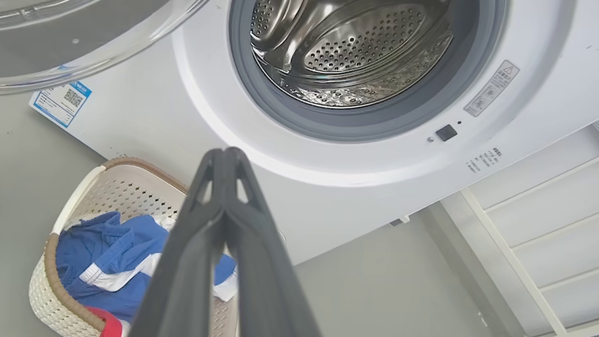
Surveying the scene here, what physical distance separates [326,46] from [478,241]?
1610mm

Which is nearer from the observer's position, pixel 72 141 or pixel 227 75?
pixel 227 75

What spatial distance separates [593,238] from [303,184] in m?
1.760

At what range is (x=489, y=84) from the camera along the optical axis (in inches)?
19.46

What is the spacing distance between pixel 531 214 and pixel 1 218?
2127 mm

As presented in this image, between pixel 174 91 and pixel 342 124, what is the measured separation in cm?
26.5

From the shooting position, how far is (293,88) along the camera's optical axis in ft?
1.775

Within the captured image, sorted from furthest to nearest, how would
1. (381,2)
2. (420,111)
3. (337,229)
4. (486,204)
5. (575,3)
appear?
(486,204) → (381,2) → (337,229) → (420,111) → (575,3)

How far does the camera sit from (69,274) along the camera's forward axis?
415mm

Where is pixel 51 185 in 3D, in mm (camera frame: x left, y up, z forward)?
(408, -31, 507)

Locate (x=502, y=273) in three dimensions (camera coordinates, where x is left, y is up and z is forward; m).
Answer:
(-1.023, -0.533, 1.968)

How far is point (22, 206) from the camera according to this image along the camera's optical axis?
0.459 m

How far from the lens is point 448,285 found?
1583 mm

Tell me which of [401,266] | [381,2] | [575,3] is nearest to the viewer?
[575,3]

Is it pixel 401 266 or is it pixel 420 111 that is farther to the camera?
pixel 401 266

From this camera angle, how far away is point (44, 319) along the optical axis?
0.380 meters

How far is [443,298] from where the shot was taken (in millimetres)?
1481

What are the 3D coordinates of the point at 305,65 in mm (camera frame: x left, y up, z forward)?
(-15, 265, 875)

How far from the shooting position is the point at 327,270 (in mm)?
1005

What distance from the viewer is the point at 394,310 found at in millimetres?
1158

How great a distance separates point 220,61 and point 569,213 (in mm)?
1927

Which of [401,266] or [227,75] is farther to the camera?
[401,266]

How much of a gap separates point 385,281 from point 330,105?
0.828m
